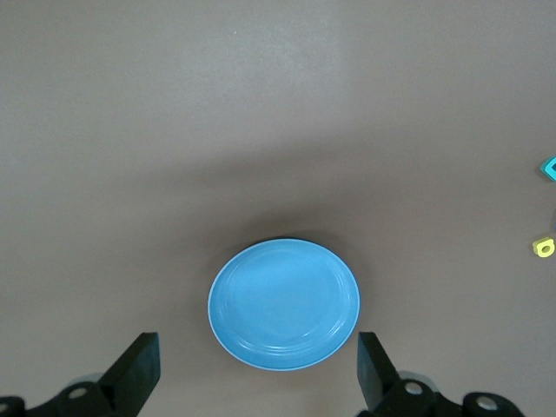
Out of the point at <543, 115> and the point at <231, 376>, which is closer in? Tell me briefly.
Should be the point at <543, 115>.
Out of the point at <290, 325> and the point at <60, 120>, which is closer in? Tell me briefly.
Should be the point at <60, 120>.
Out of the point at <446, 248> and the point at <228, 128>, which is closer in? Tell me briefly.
Should be the point at <228, 128>.
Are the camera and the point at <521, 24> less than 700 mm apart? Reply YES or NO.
YES.
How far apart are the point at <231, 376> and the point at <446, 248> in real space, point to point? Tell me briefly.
roughly 357 mm
